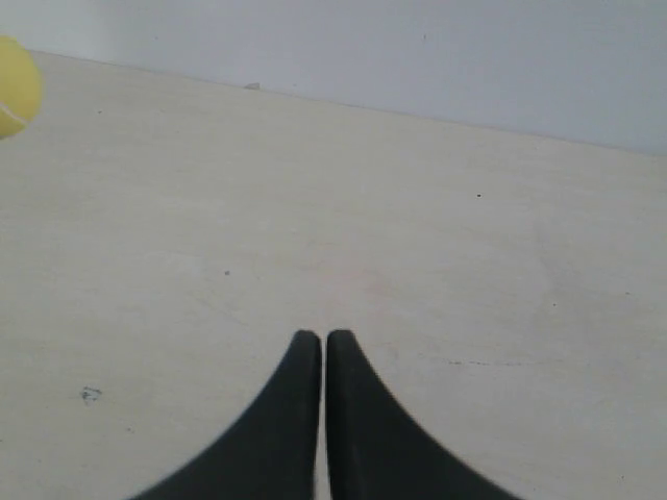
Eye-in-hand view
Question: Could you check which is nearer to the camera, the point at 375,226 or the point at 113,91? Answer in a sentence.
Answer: Weighing the point at 375,226 against the point at 113,91 for camera distance, the nearer is the point at 375,226.

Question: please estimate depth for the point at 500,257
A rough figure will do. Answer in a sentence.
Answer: The distance from the camera to the point at 500,257 is 44 cm.

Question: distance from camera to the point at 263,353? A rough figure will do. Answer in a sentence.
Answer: The point at 263,353 has a depth from the camera of 33 cm.

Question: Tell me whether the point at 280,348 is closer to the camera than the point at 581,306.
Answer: yes

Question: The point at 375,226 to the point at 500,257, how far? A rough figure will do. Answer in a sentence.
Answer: A straight line from the point at 375,226 to the point at 500,257 would be 11 cm long.

